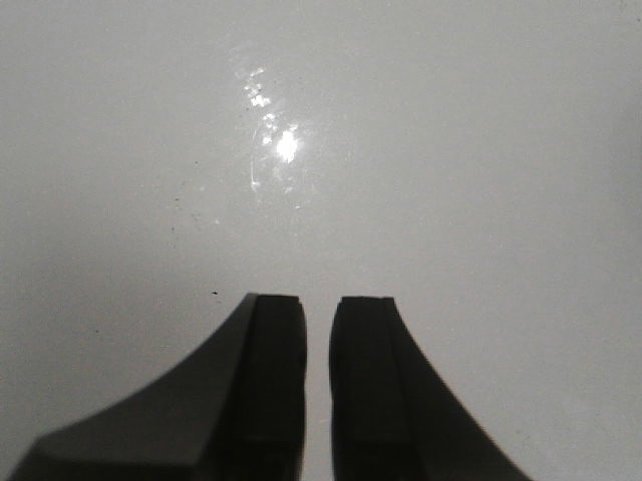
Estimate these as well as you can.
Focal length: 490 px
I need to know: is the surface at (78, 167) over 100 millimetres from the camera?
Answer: Yes.
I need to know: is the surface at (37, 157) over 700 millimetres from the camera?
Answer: No.
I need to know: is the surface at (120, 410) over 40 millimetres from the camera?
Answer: Yes.
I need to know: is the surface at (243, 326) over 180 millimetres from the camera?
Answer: No.
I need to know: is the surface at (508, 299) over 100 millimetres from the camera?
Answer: Yes.
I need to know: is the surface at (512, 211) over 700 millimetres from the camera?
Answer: No.
